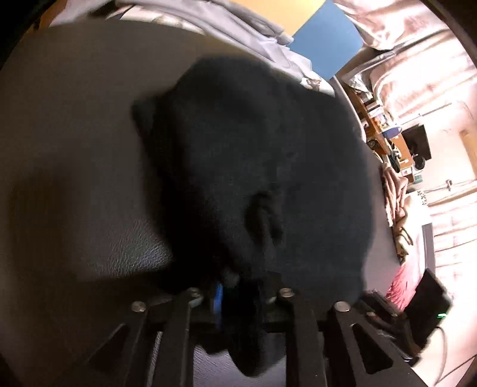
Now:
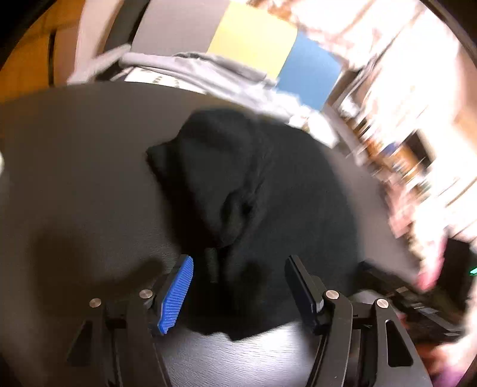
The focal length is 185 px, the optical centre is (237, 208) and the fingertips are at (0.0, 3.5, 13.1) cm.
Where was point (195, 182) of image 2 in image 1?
[201, 165]
